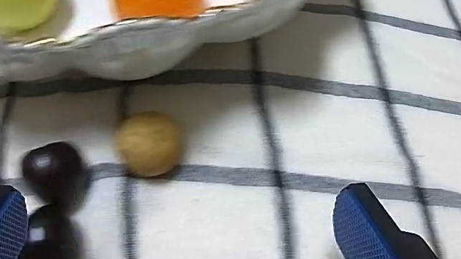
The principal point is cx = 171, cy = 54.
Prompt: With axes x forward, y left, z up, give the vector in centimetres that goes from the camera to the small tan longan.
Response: (16.6, 1.2, -2.9)

